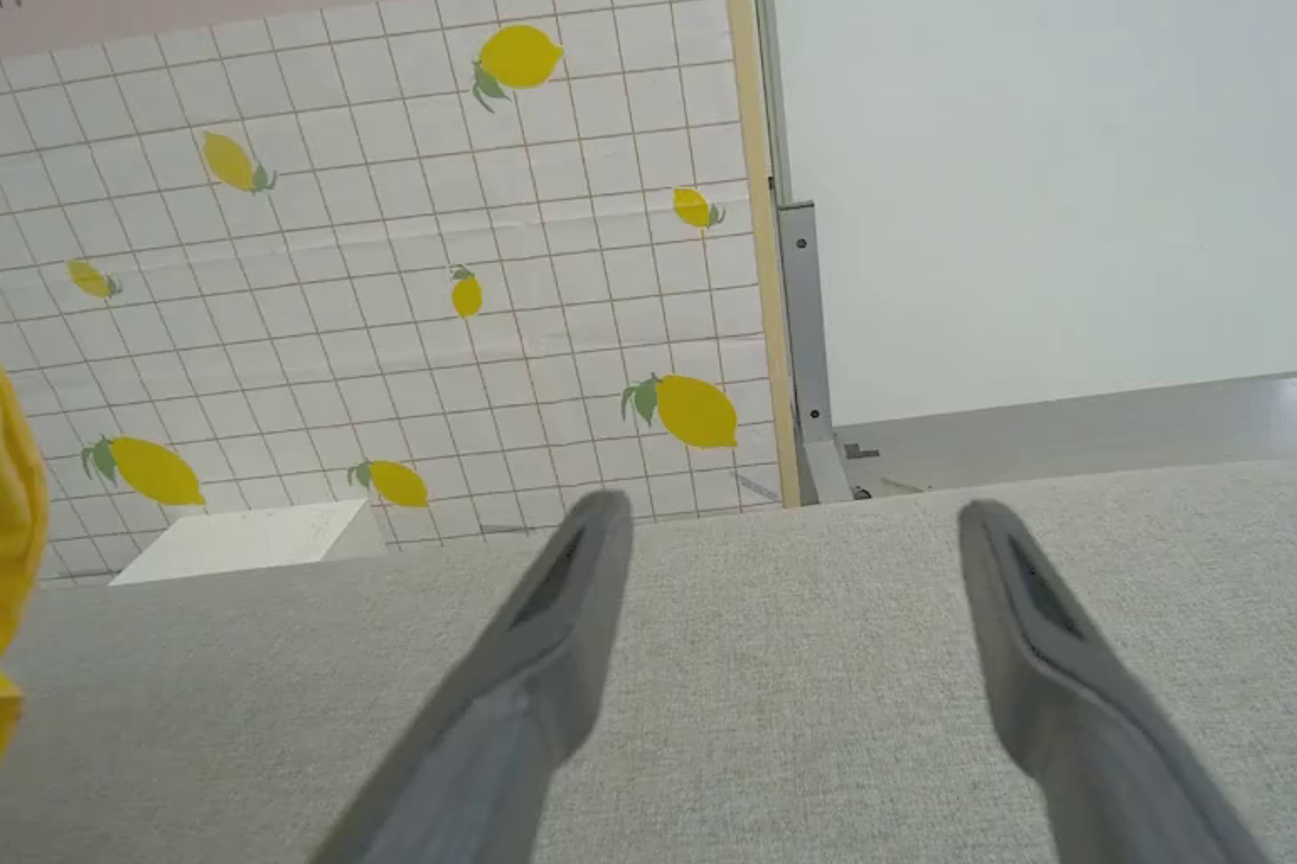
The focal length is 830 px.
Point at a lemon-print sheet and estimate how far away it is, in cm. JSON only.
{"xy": [364, 238], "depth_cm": 76.8}
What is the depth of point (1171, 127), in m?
0.92
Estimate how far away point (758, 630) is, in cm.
30.0
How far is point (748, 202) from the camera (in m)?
0.76
